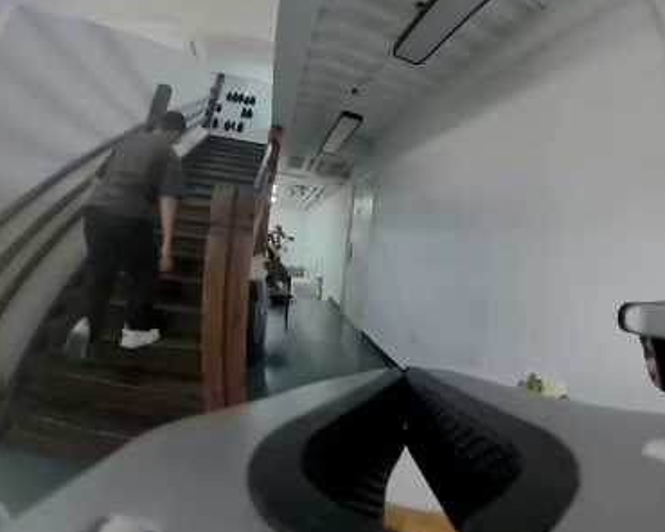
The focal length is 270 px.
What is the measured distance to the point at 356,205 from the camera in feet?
13.244

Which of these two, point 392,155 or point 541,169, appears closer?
point 541,169

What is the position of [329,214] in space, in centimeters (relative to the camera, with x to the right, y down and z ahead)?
(-6.9, -98.6, 525.9)

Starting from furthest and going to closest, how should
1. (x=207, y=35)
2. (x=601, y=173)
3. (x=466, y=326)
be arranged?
(x=207, y=35)
(x=466, y=326)
(x=601, y=173)

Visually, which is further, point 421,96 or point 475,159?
point 421,96

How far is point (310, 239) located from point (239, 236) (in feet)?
17.058

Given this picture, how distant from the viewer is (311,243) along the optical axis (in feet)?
19.980

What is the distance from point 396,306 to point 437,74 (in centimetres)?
208.8

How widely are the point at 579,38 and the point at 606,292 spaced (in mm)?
1215

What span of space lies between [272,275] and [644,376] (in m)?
3.488

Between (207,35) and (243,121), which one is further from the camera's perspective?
(243,121)

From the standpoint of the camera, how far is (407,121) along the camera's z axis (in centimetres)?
250.2

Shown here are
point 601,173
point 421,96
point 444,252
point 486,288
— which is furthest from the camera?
point 421,96

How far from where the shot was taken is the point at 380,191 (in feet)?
10.125

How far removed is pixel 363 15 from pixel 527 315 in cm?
203.4

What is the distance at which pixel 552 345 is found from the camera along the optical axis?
909 millimetres

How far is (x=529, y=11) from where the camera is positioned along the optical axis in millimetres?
880

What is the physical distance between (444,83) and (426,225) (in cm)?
123.8

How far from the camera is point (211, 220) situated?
96.3 centimetres

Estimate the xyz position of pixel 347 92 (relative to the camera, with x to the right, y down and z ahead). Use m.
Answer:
(0.077, -1.691, 2.377)

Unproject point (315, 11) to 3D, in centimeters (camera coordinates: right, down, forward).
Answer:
(-20.2, -151.5, 128.1)

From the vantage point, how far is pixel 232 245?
3.247 ft

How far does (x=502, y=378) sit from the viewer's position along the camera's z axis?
3.889 ft
